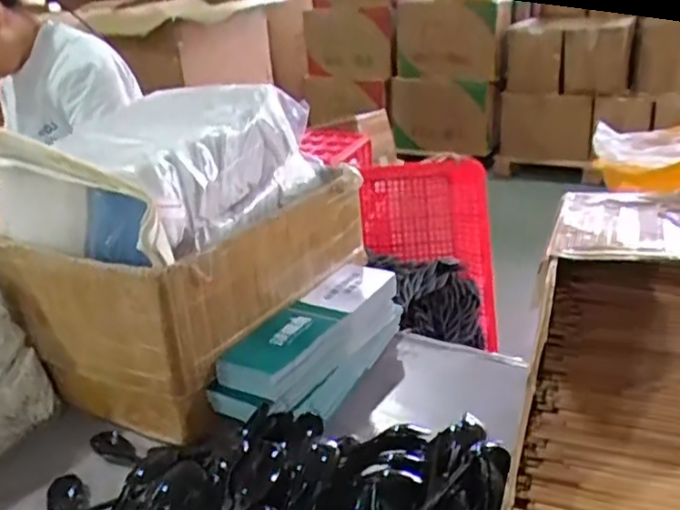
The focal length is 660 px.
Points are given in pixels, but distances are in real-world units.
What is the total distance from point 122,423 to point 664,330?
0.63m

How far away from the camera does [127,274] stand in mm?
664

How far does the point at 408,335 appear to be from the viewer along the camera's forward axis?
0.93 meters

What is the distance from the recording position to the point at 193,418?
802 millimetres

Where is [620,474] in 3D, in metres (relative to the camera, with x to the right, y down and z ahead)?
(0.252, 0.197, 0.581)

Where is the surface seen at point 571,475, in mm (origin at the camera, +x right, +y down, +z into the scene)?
(208, 199, 584)

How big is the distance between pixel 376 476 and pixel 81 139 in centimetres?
57.5

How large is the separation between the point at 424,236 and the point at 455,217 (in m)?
0.17

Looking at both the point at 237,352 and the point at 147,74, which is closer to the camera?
the point at 237,352

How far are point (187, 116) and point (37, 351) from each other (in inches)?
13.51

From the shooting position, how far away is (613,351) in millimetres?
675

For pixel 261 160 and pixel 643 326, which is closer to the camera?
pixel 643 326

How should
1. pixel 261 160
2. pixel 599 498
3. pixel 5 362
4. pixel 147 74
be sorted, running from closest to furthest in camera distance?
pixel 599 498, pixel 5 362, pixel 261 160, pixel 147 74

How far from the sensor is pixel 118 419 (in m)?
0.78

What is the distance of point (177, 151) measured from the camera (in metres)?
0.76

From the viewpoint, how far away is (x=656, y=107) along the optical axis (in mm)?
2345

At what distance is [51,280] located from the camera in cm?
73.5

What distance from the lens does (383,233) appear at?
207.6 cm

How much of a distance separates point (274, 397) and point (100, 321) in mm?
199

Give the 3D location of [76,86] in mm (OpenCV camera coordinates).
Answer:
(-500, -321, 1296)

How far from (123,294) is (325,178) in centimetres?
41.2

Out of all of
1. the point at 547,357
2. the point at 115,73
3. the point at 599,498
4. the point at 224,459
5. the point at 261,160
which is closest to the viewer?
the point at 599,498
